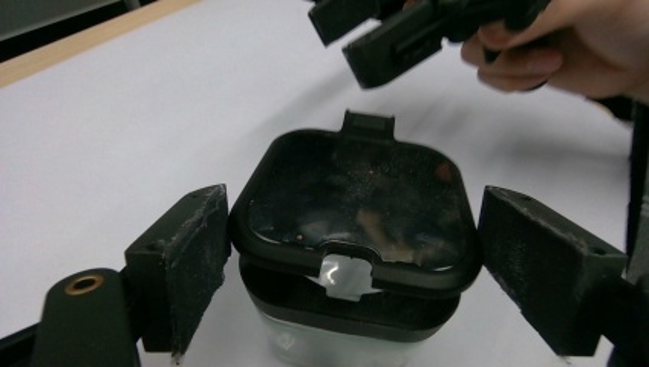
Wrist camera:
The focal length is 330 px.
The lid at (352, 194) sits 0.122 m from the camera.
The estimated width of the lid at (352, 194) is 0.079 m.
